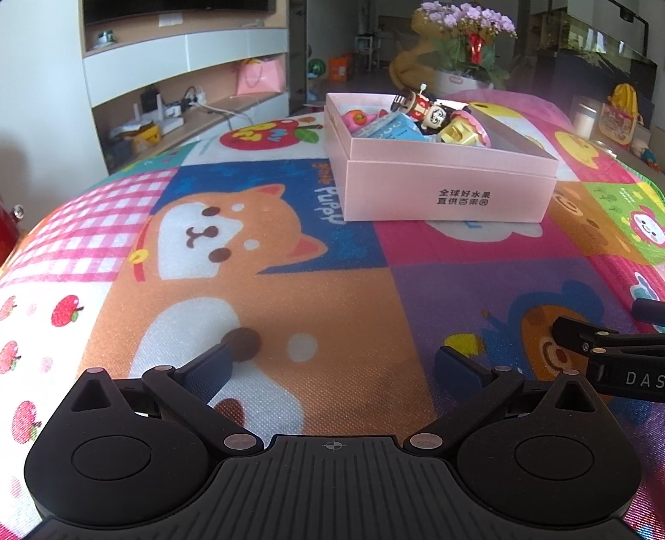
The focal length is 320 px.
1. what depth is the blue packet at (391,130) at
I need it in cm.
26.1 cm
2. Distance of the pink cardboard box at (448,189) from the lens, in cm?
23.0 cm
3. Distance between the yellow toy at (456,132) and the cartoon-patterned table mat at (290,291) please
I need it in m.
0.227 m
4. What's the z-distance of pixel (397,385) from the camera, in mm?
144 mm
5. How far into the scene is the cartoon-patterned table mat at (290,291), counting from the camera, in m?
0.191 m
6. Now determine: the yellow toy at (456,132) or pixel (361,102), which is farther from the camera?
Pixel (361,102)
